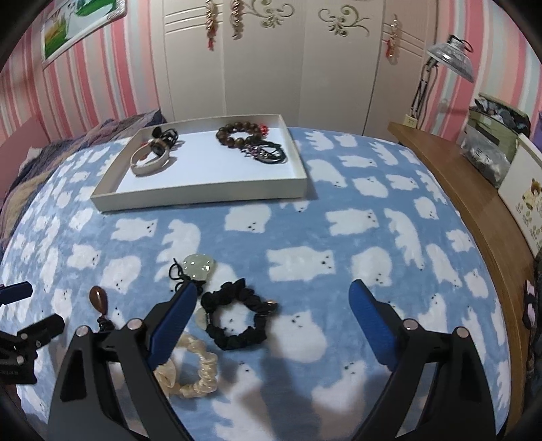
<question>Not the pixel distance, the real one: how far is pixel <342, 157> from pixel <197, 222>? No need to be exact.</question>
<answer>276 millimeters</answer>
<question>Not the pixel distance, the real one: how far is pixel <312, 174> from pixel <278, 99>? No need to be exact.</question>
<answer>870 millimeters</answer>
<question>Not the pixel distance, the real one: how far is pixel <216, 100> from pixel <143, 75>? No need to be exact.</question>
<answer>1001 millimeters</answer>
<question>camera to pixel <342, 157> longer than camera to pixel <278, 99>?</question>
<answer>No</answer>
<question>What's the distance from my viewpoint to pixel <250, 48>? No need to be exact.</question>
<answer>748 millimeters</answer>
<question>Compare the depth of pixel <143, 75> and pixel <216, 100>; which is closer to the camera?</question>
<answer>Pixel <216, 100></answer>
